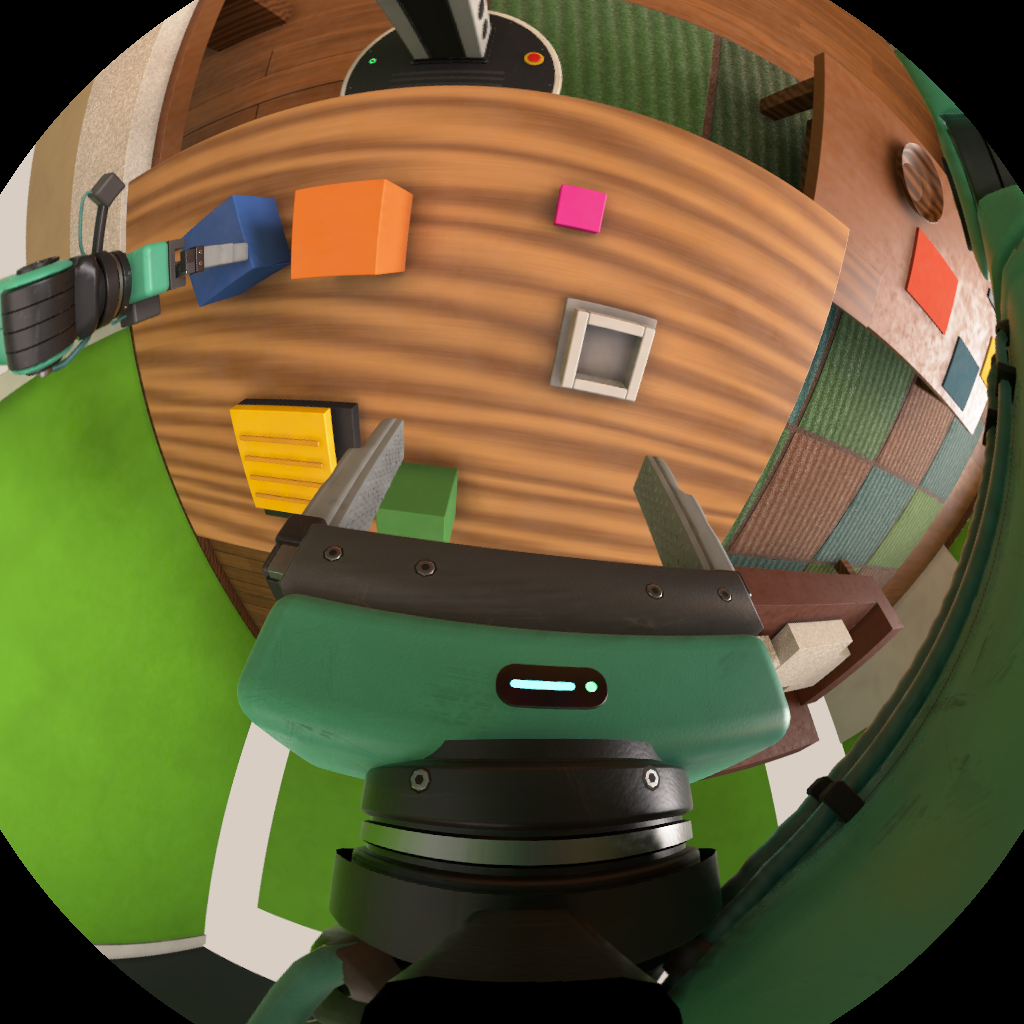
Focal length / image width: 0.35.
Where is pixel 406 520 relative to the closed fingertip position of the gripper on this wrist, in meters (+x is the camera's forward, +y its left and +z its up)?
(0.261, 0.133, -0.037)

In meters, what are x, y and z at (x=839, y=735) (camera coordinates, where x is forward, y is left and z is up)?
(2.507, -3.985, -2.719)

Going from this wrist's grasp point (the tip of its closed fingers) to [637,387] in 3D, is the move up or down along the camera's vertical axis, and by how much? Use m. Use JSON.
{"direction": "up", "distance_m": 0.117}

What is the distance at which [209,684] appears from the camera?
68.25 inches

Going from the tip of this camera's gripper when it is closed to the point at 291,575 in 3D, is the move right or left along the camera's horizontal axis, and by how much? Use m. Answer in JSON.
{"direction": "left", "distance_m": 0.051}

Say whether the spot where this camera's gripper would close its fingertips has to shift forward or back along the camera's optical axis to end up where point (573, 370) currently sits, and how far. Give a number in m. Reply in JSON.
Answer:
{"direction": "forward", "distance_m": 0.215}

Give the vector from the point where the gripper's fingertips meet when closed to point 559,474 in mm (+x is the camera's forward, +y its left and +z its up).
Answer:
(346, -61, 27)

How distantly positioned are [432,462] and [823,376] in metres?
1.630

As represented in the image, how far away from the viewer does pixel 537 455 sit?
19.31 inches

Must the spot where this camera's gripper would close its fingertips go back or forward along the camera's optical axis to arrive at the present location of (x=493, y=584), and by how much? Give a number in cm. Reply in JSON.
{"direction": "back", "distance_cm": 9.1}

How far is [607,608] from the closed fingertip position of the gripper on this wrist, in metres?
0.104

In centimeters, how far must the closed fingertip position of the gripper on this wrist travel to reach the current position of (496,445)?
32.7

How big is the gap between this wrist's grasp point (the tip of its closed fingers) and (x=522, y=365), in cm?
29.1

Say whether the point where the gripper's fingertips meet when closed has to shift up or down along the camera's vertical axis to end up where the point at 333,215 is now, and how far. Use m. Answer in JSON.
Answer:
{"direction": "up", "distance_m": 0.244}

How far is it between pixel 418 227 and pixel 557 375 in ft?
0.793

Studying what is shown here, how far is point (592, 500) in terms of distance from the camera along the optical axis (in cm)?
53.5

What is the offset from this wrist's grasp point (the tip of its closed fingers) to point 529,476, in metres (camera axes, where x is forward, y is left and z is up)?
(0.349, -0.019, 0.024)

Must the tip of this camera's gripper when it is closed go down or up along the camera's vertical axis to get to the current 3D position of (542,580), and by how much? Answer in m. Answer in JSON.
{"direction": "down", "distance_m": 0.041}

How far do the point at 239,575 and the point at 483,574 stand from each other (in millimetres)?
2734

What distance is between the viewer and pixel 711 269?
317 millimetres
